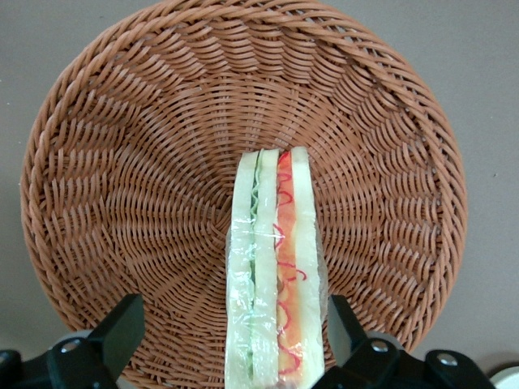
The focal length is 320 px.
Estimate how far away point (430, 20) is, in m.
0.224
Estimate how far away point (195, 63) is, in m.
0.216
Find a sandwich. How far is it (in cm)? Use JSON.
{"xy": [272, 275], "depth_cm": 17.3}
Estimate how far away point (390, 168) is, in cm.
22.3
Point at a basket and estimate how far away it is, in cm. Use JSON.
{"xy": [122, 162], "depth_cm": 24.4}
